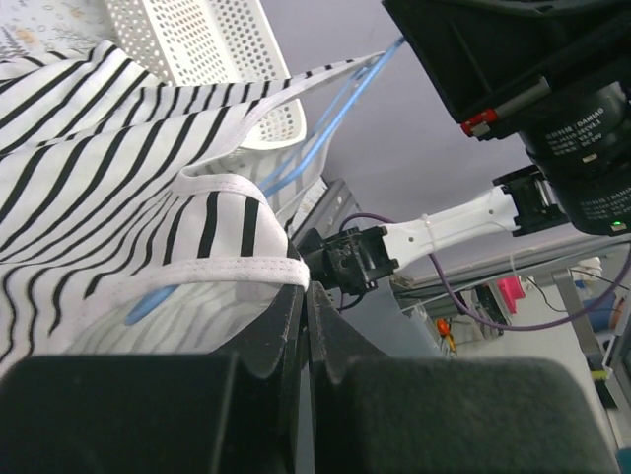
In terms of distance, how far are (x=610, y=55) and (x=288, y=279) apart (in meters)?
0.194

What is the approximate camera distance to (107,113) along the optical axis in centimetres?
36.3

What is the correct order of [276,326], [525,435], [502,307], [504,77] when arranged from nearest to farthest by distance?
[525,435] < [276,326] < [504,77] < [502,307]

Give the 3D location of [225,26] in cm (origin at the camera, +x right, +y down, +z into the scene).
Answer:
(-13.2, -34.2, 61.3)

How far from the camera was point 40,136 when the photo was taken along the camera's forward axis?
1.043 ft

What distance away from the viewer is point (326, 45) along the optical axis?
26.58 inches

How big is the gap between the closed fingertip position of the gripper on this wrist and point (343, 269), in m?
0.359

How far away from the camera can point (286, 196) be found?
229 mm

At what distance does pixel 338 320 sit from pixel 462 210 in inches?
18.36

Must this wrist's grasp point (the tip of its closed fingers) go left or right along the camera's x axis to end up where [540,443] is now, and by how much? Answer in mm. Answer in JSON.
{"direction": "right", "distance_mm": 19}

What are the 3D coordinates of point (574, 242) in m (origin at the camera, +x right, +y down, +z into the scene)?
(0.475, 0.003, 0.682)

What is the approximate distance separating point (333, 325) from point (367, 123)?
2.239ft

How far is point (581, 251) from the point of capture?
676 mm

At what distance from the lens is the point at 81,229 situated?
28.0 cm

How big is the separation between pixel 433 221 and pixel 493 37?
0.322 m

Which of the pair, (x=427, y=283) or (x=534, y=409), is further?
(x=427, y=283)

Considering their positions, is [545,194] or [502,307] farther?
[502,307]

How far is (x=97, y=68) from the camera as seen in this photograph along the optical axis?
372 mm

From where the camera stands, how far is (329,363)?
0.069m

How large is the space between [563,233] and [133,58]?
0.738 meters

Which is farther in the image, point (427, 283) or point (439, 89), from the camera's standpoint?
point (427, 283)

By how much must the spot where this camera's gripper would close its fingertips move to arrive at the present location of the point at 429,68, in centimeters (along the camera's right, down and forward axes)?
(7.4, -12.0, 7.9)

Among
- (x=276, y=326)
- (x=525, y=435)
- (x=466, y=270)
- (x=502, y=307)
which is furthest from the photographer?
(x=502, y=307)

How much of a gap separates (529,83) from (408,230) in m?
0.308

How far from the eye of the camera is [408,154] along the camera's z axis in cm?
73.2

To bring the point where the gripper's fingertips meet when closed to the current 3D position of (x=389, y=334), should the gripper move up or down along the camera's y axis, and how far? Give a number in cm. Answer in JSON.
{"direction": "down", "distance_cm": 16.9}

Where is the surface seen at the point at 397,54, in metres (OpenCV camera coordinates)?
(0.152, -0.312, 0.647)
